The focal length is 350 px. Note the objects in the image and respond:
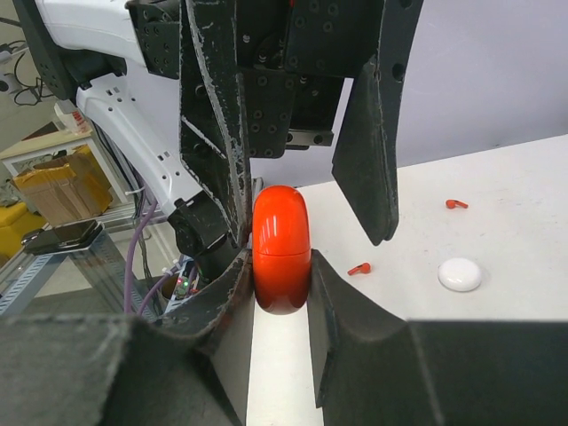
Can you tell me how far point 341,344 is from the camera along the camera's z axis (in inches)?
2.46

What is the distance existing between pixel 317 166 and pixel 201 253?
1.325ft

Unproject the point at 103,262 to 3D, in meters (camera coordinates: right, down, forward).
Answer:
(-0.405, 0.104, 0.763)

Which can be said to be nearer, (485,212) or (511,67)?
(485,212)

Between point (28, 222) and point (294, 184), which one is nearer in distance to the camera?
point (294, 184)

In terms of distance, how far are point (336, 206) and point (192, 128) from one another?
49.2cm

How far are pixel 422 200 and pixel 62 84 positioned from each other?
0.56m

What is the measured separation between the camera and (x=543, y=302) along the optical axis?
0.39 m

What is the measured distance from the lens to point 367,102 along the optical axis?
162 millimetres

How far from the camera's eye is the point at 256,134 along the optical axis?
0.20 m

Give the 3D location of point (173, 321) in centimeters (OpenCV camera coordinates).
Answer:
(-2.4, 2.2, 7.3)

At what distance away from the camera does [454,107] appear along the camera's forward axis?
724mm

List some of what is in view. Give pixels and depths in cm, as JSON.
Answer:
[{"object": "white puck", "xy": [460, 274], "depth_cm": 42.7}]

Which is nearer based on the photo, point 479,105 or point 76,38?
point 76,38

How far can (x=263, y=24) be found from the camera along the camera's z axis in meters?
0.17

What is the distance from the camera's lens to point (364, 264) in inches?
19.27

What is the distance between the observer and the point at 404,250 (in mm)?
507

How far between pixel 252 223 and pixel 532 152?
71.3cm
